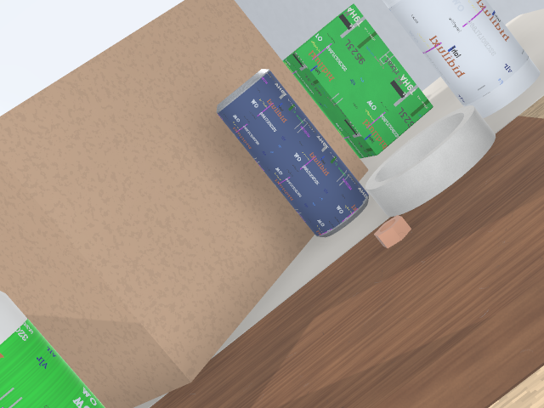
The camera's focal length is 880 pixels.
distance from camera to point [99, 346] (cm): 63
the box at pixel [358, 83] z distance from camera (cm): 84
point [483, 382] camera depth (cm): 36
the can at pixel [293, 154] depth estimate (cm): 67
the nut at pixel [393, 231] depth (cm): 54
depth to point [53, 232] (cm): 59
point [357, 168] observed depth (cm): 80
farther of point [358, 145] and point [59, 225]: point [358, 145]
